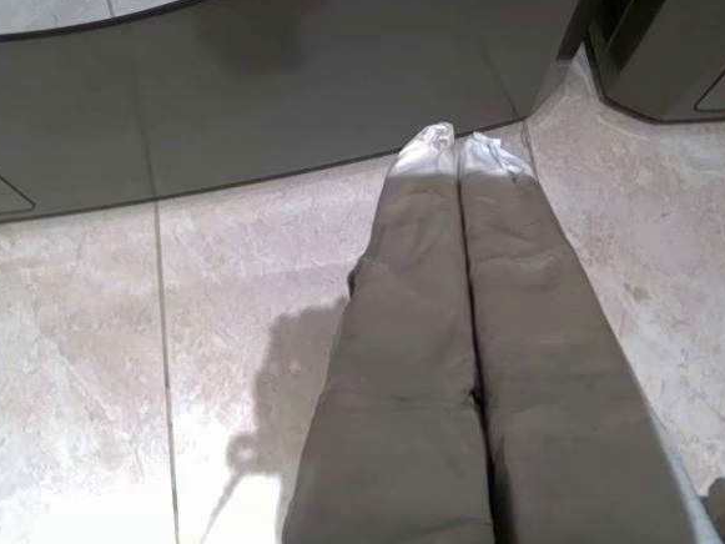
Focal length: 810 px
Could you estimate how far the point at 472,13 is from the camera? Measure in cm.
52.2

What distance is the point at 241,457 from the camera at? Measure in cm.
68.4

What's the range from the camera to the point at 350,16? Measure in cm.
49.5

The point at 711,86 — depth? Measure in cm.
66.4

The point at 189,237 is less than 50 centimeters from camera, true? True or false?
False.

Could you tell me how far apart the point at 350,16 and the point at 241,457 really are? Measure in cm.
37.3

